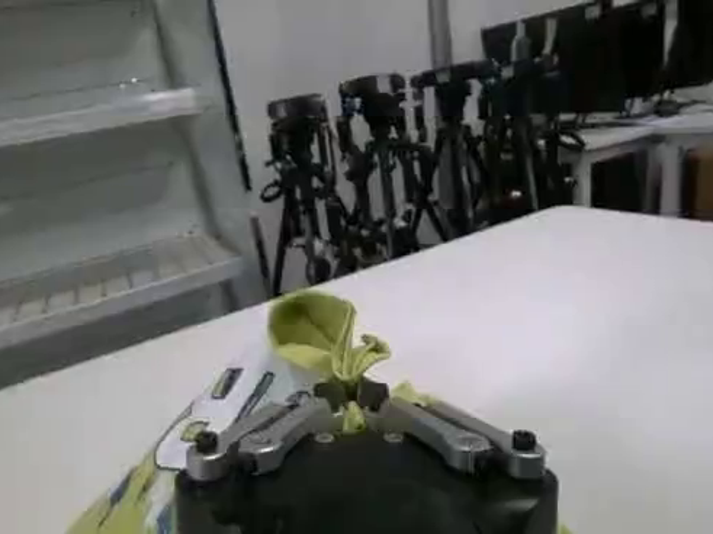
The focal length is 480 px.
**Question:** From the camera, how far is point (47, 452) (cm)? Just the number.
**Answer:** 39.0

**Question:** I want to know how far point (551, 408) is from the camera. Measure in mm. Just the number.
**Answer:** 368

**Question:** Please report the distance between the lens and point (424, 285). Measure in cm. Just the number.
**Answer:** 62.7

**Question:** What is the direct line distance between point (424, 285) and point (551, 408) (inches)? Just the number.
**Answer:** 10.9

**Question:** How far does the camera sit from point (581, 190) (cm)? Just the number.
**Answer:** 166.0

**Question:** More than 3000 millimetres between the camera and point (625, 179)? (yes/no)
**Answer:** No.

